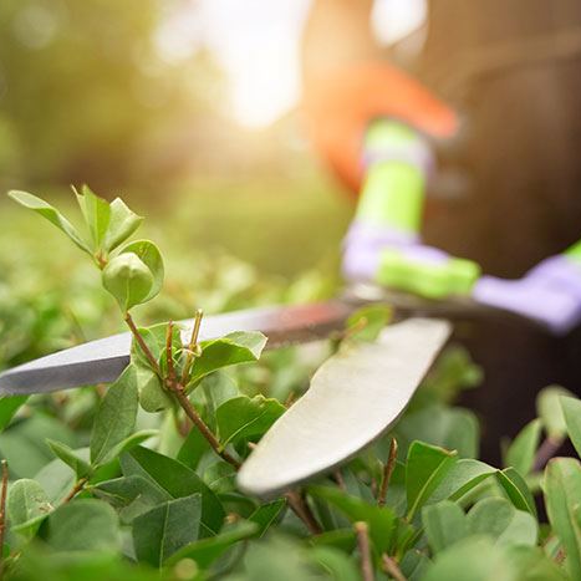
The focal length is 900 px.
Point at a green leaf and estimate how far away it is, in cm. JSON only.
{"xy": [174, 482], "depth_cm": 32.5}
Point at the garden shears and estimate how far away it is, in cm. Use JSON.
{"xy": [417, 305], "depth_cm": 52.9}
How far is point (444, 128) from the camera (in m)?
0.760
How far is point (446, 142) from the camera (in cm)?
75.9
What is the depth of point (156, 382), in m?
0.323
